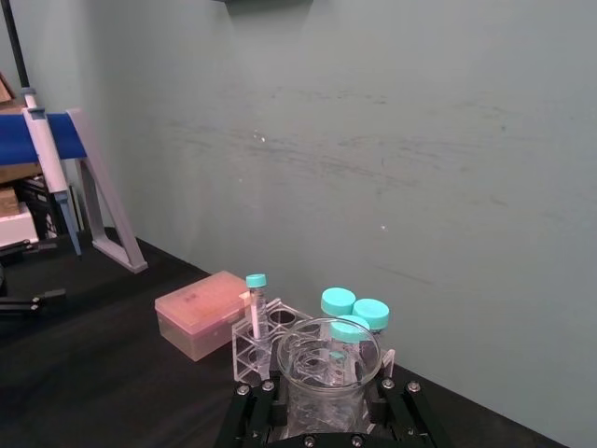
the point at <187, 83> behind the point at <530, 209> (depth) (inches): 16.4
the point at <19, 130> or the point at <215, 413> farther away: point at <19, 130>
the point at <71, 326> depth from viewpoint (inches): 19.5
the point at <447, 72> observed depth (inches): 22.9
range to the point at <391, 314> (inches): 30.3
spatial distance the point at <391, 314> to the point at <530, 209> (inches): 13.3
